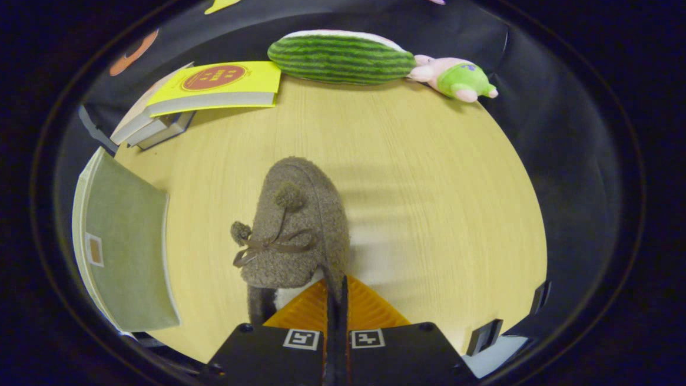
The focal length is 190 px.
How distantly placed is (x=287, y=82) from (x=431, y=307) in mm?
525

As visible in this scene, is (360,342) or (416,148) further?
(416,148)

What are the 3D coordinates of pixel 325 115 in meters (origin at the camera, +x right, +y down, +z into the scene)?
(-0.027, -0.149, 0.297)

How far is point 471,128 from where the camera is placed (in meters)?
0.31

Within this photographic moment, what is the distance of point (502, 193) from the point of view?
0.25 meters

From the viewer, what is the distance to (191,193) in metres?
0.24

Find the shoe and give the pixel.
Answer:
[299, 228]

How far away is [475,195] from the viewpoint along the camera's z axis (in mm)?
245

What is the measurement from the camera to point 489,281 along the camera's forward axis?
19.1cm

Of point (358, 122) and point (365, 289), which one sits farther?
point (358, 122)

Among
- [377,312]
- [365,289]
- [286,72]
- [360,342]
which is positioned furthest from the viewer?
[286,72]

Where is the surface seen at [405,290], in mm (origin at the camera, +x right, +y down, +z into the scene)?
(75, 130, 193)

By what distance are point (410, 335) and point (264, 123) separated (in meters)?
0.35

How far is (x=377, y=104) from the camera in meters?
0.31

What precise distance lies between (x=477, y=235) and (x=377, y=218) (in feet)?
0.50

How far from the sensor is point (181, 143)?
0.924ft

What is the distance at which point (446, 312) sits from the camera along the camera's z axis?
177 millimetres

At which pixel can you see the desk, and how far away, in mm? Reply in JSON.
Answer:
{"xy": [426, 164], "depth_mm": 263}

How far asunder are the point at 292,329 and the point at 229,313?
0.646 feet
